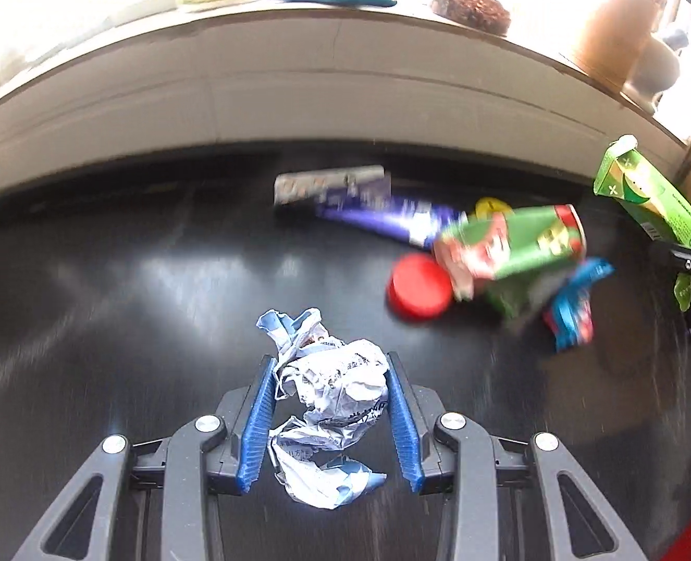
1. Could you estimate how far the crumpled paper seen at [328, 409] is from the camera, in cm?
Somewhere near 9.2 cm.
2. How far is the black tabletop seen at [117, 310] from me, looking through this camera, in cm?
Maybe 22.1 cm.
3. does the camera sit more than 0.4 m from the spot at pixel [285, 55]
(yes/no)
no
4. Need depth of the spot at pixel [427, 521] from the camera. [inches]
It's 6.5 in away.
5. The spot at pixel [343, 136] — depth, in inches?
Estimated at 11.5 in.
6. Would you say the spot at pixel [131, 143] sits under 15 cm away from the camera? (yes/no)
no
